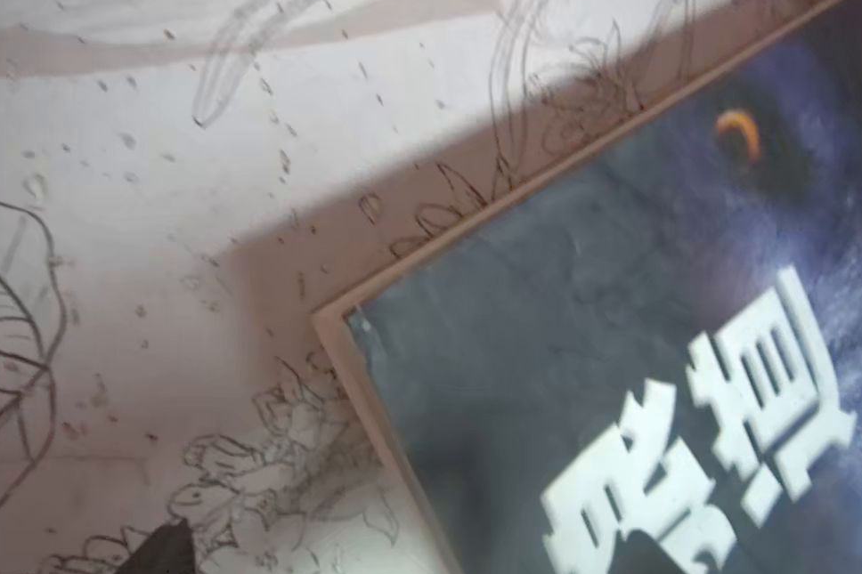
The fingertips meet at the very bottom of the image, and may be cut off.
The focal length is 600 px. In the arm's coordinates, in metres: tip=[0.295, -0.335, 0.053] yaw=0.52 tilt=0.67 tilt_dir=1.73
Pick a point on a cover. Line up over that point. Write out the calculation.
Cover: at (763, 348)
Going straight down, the gripper lands at: (343, 494)
Gap right in the image ≈ 0.102 m
Gap up in the image ≈ 0.029 m
Image right, in the arm's axes = (cos(yaw), sin(yaw)) = (cos(0.52), sin(0.52)) = (0.868, 0.497)
Image up, in the arm's axes = (-sin(yaw), cos(yaw)) = (-0.497, 0.868)
Move = gap right · image right + gap up · image up = 0.102 · (0.868, 0.497) + 0.029 · (-0.497, 0.868) = (0.074, 0.076) m
Goal = tip + move = (0.295, -0.335) + (0.074, 0.076) = (0.369, -0.259) m
Distance to move = √(0.074² + 0.076²) = 0.106 m
Lined up before the move (within 0.02 m)? 0.106 ≥ 0.02, so no
